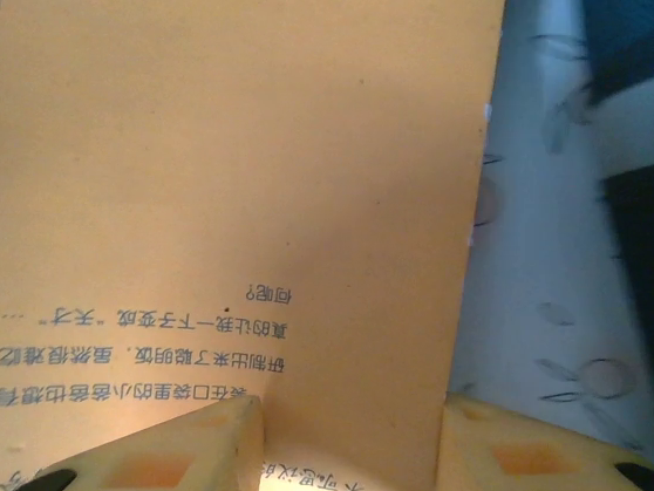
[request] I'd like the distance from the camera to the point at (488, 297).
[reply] Roughly 9.2 cm
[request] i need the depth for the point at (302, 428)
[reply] Roughly 9.3 cm
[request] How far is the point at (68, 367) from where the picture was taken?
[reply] Roughly 10.3 cm
